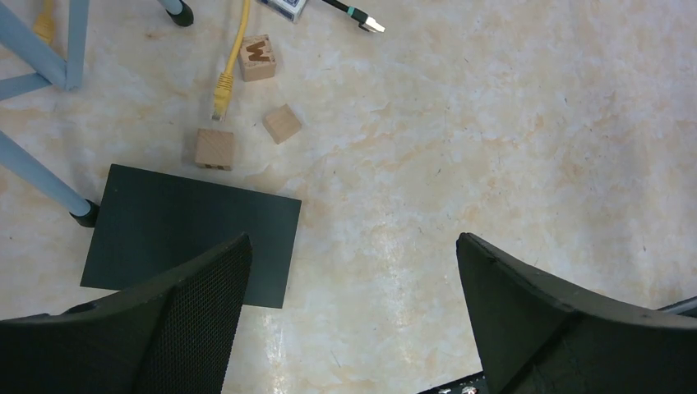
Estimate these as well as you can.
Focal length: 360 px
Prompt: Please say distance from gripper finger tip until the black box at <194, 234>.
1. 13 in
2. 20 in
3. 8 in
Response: 3.

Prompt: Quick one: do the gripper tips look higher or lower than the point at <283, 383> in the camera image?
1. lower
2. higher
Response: 2.

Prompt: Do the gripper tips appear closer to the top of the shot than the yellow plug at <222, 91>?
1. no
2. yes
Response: 1.

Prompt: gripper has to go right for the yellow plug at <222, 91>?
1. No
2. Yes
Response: 1.

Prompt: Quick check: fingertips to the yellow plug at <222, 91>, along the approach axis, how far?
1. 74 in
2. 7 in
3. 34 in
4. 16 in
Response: 2.

